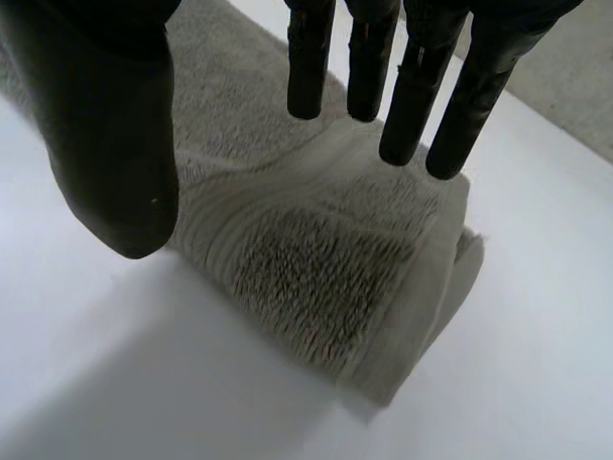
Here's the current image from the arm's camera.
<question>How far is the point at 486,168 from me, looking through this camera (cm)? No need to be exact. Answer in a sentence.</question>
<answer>The point at 486,168 is at a depth of 35 cm.</answer>
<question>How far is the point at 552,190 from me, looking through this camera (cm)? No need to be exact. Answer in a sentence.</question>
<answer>The point at 552,190 is at a depth of 39 cm.</answer>
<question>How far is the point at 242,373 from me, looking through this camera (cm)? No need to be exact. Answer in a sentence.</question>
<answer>The point at 242,373 is at a depth of 15 cm.</answer>
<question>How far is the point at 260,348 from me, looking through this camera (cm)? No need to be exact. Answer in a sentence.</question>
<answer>The point at 260,348 is at a depth of 15 cm.</answer>
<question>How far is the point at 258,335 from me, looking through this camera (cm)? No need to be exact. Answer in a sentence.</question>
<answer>The point at 258,335 is at a depth of 16 cm.</answer>
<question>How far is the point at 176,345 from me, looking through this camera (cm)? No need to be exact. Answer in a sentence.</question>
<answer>The point at 176,345 is at a depth of 14 cm.</answer>
